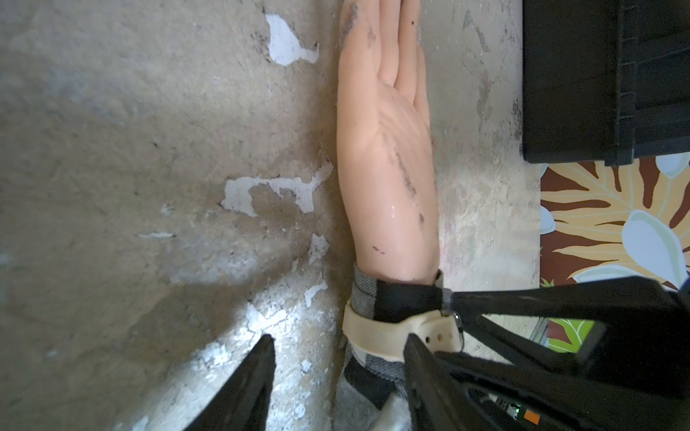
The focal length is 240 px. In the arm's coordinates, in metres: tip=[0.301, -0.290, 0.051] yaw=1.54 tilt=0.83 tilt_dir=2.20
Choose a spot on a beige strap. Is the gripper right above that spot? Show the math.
Beige strap: at (379, 338)
Where the gripper would land: (292, 316)
Offset right in the image ≈ 0.022 m
Offset up in the image ≈ -0.003 m
Image right, in the arm's axes = (cos(yaw), sin(yaw)) = (cos(1.54), sin(1.54)) = (0.031, 1.000)
Image up, in the arm's axes = (-sin(yaw), cos(yaw)) = (-1.000, 0.031)
Move = offset right × image right + offset up × image up = 0.022 × (0.031, 1.000) + (-0.003) × (-1.000, 0.031) = (0.004, 0.022) m
Target = tip + move = (0.301, -0.290) + (0.004, 0.022) = (0.305, -0.268) m
Distance to move = √(0.004² + 0.022²) = 0.022 m
Lined up (within 0.02 m)? 0.022 ≥ 0.02, so no
